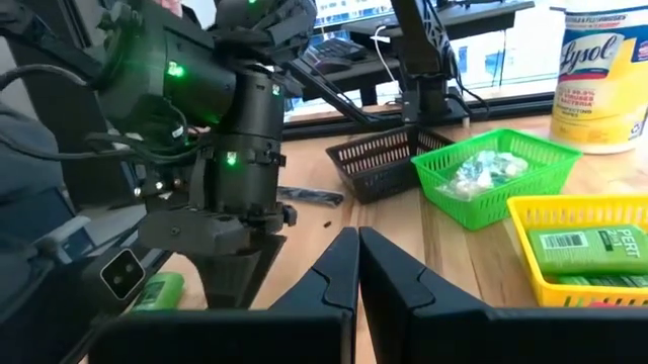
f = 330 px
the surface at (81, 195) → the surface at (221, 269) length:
3.068 metres.
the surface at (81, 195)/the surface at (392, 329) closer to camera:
The surface at (392, 329).
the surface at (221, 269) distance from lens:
0.232 metres.
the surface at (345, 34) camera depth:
1.247 metres.
